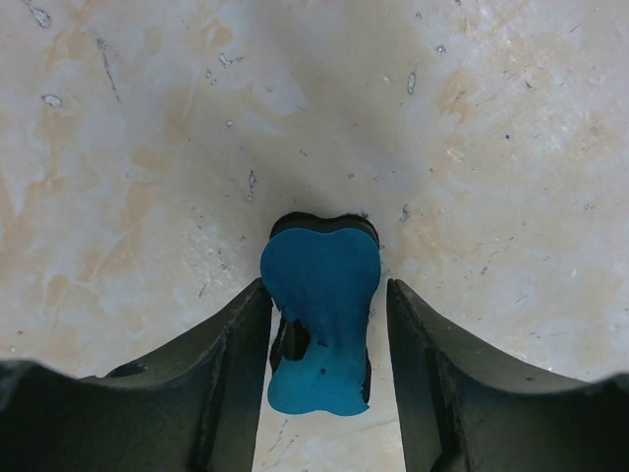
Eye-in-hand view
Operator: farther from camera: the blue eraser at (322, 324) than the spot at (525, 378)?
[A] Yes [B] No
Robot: A
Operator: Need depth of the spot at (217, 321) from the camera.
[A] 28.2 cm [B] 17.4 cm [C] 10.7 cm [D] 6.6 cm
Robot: C
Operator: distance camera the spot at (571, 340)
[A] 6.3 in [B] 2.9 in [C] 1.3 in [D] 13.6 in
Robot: A
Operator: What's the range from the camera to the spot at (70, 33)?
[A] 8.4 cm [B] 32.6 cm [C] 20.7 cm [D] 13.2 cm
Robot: D
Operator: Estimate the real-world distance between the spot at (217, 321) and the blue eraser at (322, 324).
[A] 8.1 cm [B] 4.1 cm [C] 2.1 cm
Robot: B
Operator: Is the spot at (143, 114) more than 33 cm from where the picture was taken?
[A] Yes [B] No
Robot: B
